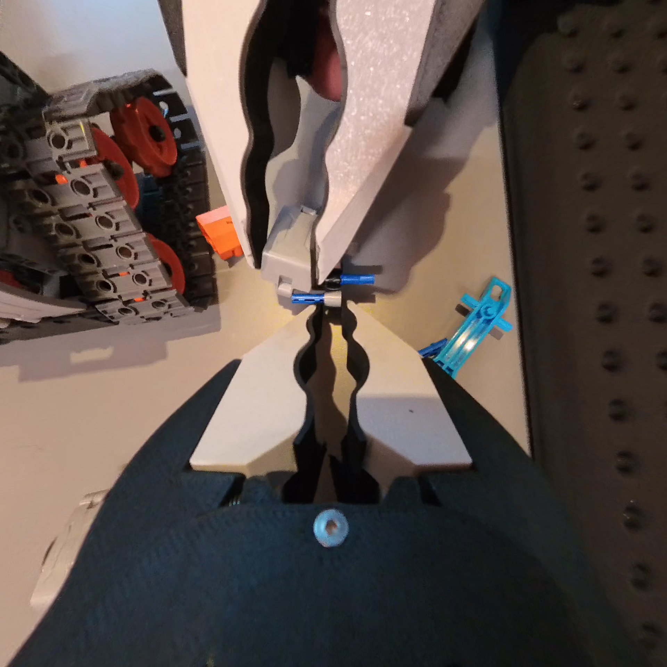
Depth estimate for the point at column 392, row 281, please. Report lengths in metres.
0.159 m
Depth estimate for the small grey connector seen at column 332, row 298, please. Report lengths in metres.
0.133 m
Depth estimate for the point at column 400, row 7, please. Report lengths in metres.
0.069 m
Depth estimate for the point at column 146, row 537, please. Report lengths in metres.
0.051 m
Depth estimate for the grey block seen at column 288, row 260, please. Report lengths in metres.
0.121 m
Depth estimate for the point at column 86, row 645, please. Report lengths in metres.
0.038 m
